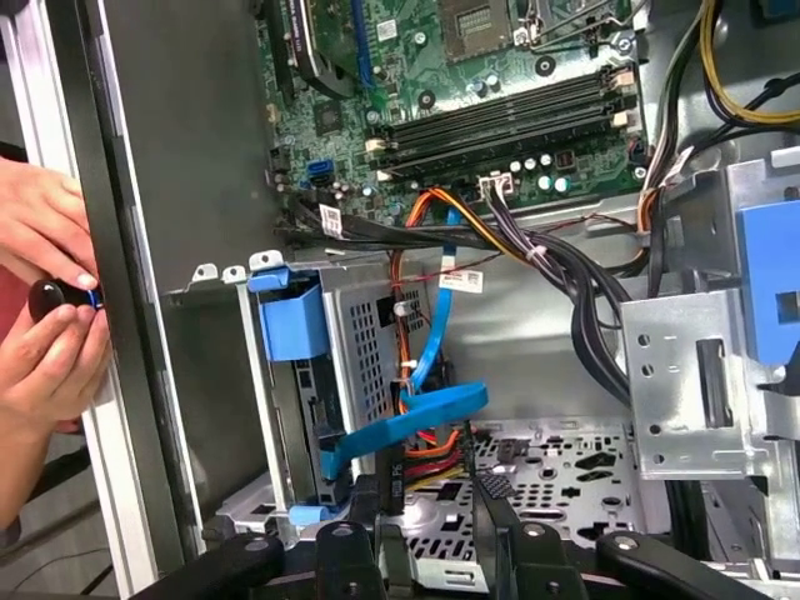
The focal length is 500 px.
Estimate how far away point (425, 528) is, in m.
0.212
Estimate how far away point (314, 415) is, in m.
0.220
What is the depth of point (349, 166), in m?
0.347
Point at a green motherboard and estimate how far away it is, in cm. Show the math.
Location: (451, 93)
Opposite edges: (268, 111), (640, 111)
Span in pixels = 640 - 268 = 372 px
Physical span ~ 24.9 cm
Depth = focal length * physical span / span in pixels = 500 * 24.9 / 372 = 33.5 cm
